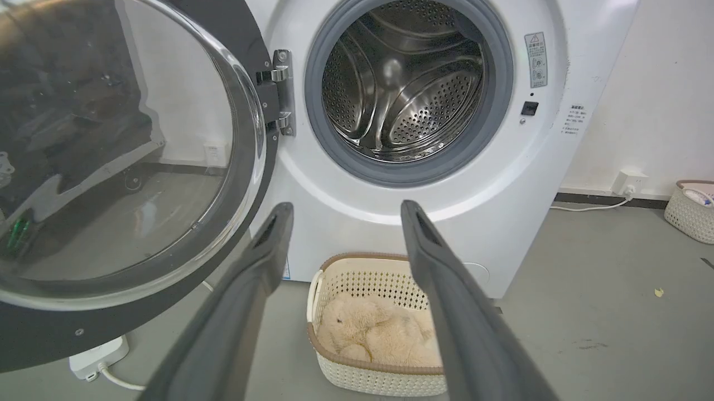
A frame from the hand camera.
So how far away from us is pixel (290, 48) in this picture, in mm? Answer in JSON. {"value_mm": 430}
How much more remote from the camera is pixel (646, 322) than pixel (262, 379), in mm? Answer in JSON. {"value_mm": 124}
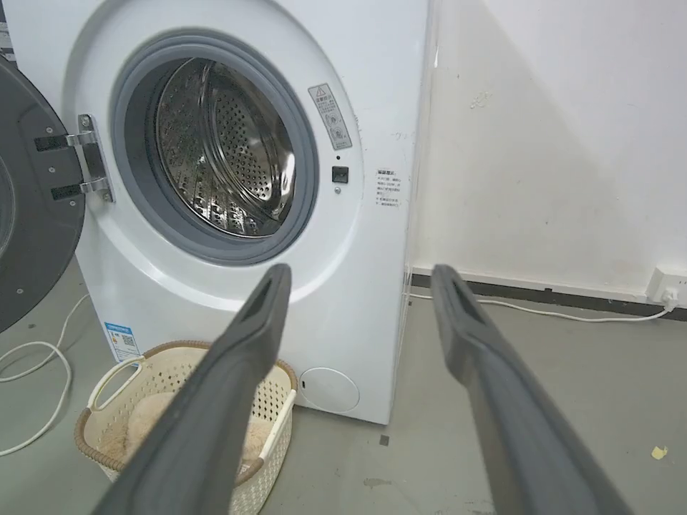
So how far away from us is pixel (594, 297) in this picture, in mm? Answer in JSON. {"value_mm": 982}
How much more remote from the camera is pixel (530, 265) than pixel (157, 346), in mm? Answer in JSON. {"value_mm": 348}
